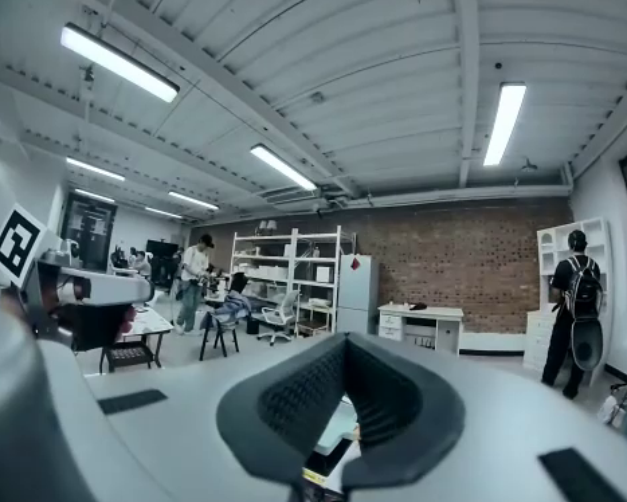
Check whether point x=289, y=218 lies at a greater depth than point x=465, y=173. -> yes
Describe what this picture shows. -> A wide-angle view from a gripper with dark, textured fingers looks out over a workshop-like room with several people, shelves, desks and long ceiling lights.
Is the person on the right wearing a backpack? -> Yes, a dark one.
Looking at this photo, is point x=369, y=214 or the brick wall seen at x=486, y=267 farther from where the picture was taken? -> point x=369, y=214
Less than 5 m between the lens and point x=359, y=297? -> yes
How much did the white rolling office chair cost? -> Can't tell from the photo.
